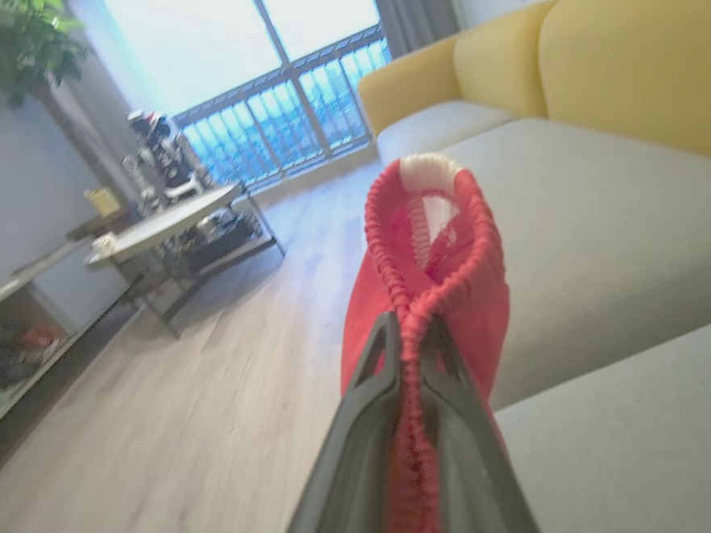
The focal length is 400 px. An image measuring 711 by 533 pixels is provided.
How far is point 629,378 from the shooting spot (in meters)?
0.340

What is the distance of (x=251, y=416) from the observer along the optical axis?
1.195 metres

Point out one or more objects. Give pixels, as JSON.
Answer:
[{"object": "garment", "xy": [448, 248]}]

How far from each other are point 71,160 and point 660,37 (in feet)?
11.549

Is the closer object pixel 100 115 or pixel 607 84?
pixel 607 84

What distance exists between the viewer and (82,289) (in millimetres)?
2257

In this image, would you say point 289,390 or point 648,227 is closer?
point 648,227

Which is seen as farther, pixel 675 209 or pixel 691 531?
pixel 675 209

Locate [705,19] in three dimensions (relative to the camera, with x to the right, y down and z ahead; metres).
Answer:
(0.615, -0.443, 0.623)

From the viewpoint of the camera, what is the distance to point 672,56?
723 millimetres

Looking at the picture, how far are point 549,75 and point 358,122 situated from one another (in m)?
2.633

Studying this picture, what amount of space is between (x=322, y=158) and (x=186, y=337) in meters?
2.464

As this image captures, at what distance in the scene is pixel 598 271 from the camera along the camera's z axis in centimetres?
51.1

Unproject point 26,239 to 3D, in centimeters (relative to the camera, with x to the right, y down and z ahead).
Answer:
(-191.0, -15.2, 250.2)

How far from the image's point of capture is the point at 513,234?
2.223 feet

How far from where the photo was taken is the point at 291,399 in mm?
1177

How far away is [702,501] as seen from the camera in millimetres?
222

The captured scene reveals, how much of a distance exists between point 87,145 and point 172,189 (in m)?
0.880
